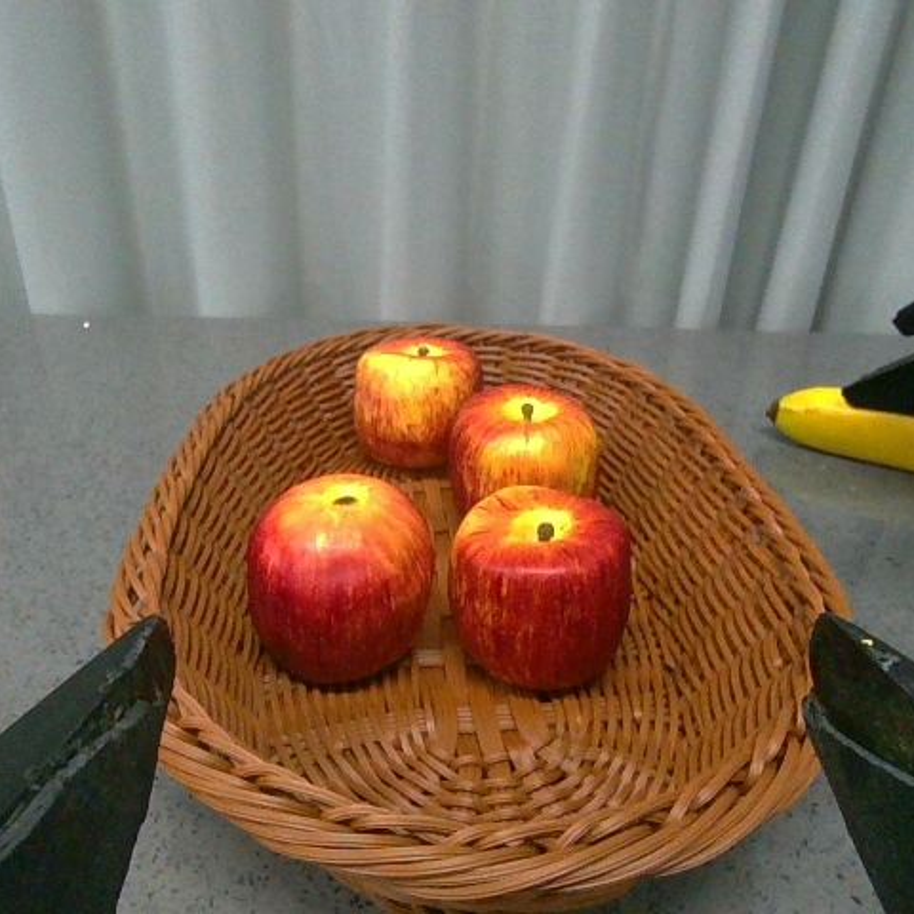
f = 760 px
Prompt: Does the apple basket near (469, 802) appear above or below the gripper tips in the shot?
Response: below

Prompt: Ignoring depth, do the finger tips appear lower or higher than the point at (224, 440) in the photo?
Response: lower

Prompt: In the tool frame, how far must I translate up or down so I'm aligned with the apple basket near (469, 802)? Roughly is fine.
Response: down: 5 inches

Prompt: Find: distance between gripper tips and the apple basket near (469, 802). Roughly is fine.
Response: 6 inches

